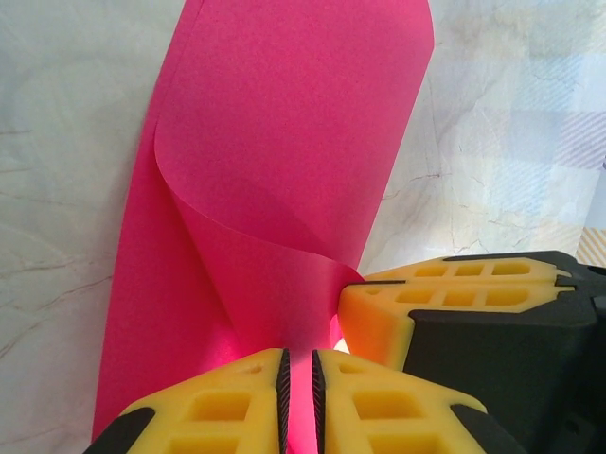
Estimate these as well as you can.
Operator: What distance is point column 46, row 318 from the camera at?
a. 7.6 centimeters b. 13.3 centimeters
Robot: a.
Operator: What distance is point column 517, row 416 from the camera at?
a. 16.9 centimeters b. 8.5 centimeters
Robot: b.
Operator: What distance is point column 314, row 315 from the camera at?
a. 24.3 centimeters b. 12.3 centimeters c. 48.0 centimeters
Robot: b.
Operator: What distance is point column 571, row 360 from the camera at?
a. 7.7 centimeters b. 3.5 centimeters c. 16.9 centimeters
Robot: a.
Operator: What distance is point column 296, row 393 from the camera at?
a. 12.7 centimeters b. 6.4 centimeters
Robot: a.
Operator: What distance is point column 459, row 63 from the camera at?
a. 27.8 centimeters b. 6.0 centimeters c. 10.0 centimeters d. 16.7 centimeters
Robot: d.
